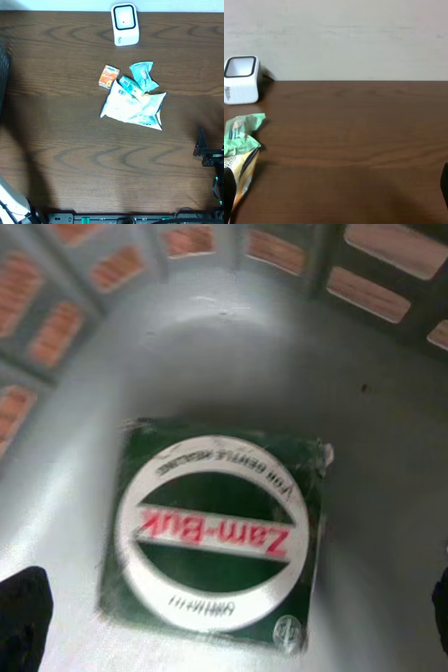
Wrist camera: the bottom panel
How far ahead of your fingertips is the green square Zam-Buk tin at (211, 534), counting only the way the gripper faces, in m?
0.021 m

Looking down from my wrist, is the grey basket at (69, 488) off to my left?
yes

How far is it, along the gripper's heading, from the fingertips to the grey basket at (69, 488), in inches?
1.8 in

